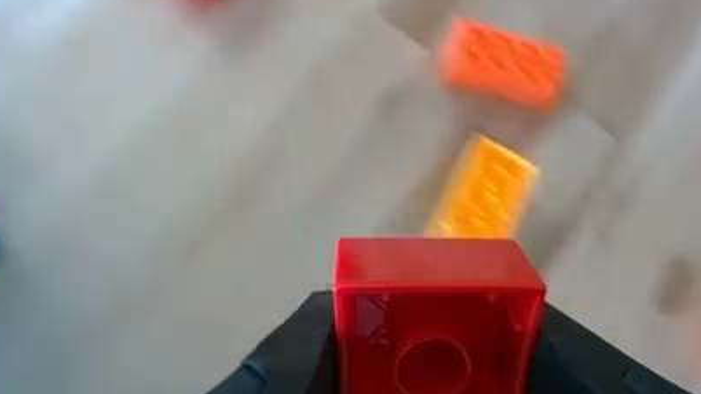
camera depth of the spot at (302, 140) (cm): 31.0
est. distance the spot at (302, 140) to the spot at (511, 142) (cm): 12.0
estimated 3D distance, the spot at (201, 9) to the spot at (225, 84) (cm): 4.9
the spot at (166, 166) range from camera (cm): 29.6
the spot at (225, 84) distance to camera (cm): 31.5
distance from camera to the spot at (592, 23) (cm): 35.8
the spot at (475, 131) depth (from camera) (cm): 32.4
measured distance the spot at (475, 131) to the spot at (592, 23) (cm): 11.6
